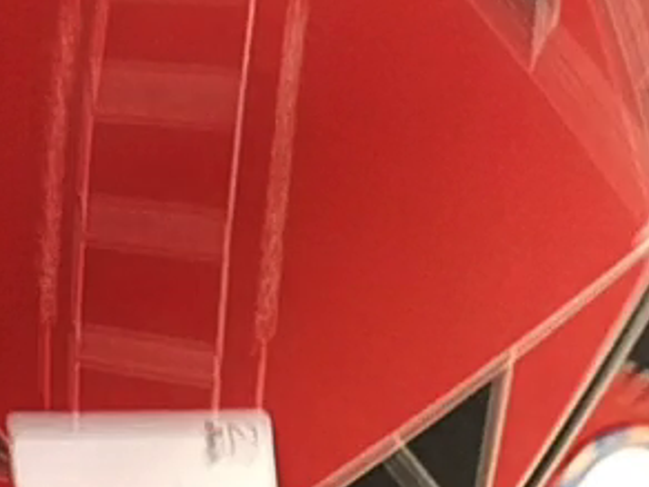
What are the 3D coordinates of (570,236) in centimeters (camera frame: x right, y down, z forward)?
(6.5, -0.2, 19.5)

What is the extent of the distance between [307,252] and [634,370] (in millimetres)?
96

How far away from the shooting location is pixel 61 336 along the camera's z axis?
0.712 ft

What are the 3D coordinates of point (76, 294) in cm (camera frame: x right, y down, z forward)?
(-7.3, 1.5, 21.5)

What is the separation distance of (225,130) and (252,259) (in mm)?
36

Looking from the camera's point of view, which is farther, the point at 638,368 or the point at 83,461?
the point at 83,461

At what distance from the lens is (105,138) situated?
0.21 m

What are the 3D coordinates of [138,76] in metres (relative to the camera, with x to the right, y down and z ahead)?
(-0.052, -0.047, 0.206)

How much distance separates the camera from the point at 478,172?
7.73 inches

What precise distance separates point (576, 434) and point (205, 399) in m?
0.11

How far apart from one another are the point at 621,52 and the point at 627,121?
1.9 cm

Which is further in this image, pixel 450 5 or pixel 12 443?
pixel 12 443

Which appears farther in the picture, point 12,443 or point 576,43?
point 12,443

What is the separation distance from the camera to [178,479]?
0.21 meters

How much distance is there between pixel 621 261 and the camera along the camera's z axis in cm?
19.3

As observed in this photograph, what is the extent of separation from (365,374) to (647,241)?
0.09 m

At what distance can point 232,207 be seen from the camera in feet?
0.68

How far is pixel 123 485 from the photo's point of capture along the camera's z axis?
0.708ft

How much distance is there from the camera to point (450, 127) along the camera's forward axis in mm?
196

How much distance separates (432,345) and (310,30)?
0.09m

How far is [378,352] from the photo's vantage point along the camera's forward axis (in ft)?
0.67
